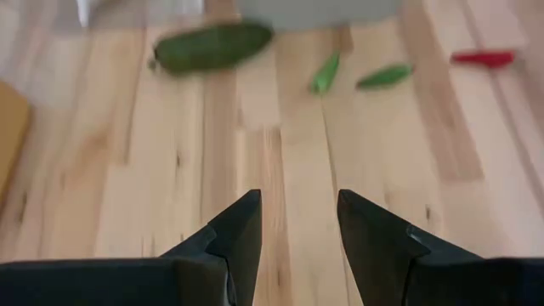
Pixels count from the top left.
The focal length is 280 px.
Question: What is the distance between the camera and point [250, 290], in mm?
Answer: 83 mm

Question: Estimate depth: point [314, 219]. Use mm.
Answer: 239 mm

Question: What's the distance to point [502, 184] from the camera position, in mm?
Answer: 235 mm

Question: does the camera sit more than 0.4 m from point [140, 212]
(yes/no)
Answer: No

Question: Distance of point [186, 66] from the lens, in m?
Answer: 0.29 m

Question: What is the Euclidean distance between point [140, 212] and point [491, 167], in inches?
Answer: 13 in

